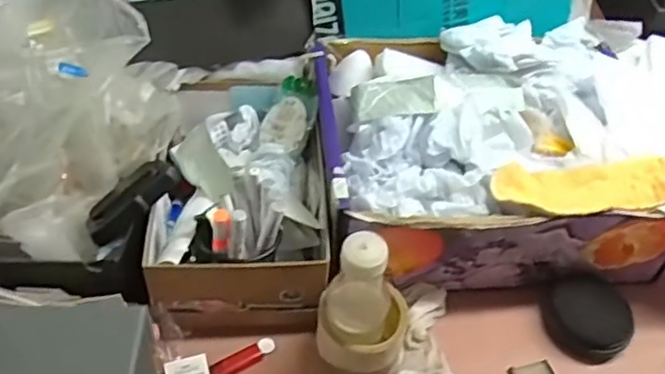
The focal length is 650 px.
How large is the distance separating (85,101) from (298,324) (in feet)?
1.063

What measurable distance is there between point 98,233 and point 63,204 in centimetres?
6.1

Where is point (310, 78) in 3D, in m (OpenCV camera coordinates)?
(-0.028, -0.137, 0.824)

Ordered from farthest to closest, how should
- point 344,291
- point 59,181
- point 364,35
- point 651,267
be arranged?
point 364,35, point 651,267, point 59,181, point 344,291

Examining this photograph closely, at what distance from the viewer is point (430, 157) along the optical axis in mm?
735

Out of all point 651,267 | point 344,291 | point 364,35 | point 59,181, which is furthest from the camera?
point 364,35

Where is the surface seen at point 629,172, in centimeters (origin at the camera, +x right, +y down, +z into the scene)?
(31.2, -1.5, 69.4)

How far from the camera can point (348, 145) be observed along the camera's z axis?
2.691ft

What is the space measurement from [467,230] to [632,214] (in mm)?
170

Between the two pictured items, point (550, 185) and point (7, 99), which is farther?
point (550, 185)

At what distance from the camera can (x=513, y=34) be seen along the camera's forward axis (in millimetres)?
826

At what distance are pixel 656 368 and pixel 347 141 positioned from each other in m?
0.432

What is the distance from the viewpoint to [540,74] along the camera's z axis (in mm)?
789

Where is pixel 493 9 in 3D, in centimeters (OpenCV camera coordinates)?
(20.8, -23.0, 84.5)

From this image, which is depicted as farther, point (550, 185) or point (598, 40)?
point (598, 40)

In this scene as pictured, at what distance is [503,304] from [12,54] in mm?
589

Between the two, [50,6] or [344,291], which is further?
[50,6]

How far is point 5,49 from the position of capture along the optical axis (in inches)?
24.26

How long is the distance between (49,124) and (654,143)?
79.8 centimetres

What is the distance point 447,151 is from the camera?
720 millimetres

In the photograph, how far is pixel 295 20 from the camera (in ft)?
2.721

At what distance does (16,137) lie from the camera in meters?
0.631

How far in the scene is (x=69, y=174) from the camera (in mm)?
700
